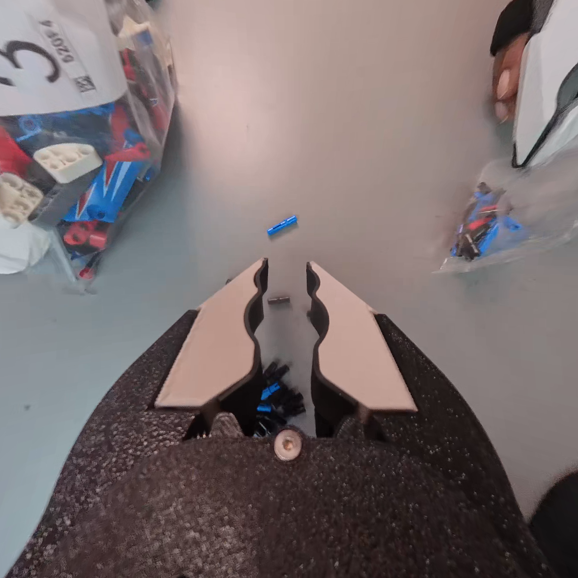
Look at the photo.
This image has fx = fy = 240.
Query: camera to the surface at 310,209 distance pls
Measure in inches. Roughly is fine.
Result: ~7 in
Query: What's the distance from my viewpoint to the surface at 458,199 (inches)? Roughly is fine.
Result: ~7 in
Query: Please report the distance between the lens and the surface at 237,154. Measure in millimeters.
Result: ~188 mm
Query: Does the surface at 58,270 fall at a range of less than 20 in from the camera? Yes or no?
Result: yes
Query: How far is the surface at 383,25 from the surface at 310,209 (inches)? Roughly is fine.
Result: ~7 in
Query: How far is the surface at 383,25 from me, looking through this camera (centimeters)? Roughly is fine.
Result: ~20 cm
